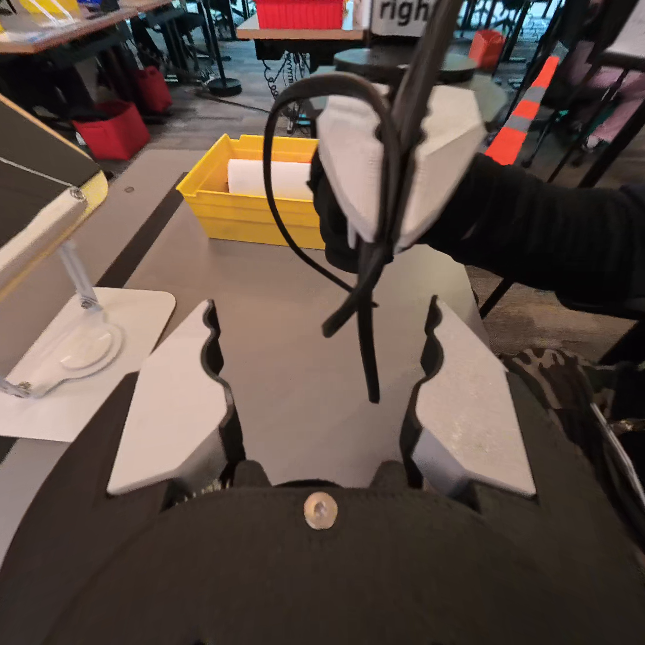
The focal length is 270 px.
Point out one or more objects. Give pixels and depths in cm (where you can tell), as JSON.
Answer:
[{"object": "grey table", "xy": [296, 401], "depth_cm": 33.6}, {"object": "white roll", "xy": [290, 179], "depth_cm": 42.7}, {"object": "yellow bin", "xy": [251, 216], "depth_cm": 45.1}, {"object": "black looped cable", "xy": [368, 349]}]

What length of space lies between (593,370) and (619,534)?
0.48 m

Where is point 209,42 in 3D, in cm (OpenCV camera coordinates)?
(-153.3, -379.8, 367.1)

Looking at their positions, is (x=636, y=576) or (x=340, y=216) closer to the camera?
(x=636, y=576)

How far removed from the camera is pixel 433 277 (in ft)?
1.50

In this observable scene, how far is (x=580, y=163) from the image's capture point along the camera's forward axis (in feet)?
6.93

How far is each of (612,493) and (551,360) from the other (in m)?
0.18

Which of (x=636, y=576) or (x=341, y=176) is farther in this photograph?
(x=341, y=176)

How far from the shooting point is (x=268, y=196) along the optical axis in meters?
0.24

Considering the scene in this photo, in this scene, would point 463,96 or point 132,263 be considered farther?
point 132,263

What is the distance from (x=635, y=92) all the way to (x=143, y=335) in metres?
3.03

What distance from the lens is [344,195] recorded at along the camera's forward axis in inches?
3.33

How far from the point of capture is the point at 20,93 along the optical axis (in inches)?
64.17

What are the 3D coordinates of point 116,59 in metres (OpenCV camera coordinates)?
(-1.843, -2.354, 2.420)

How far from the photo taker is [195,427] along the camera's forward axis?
2.67 inches

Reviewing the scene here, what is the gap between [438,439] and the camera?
65 millimetres

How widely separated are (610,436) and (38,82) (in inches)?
121.79

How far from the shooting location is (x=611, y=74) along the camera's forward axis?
1.68 meters
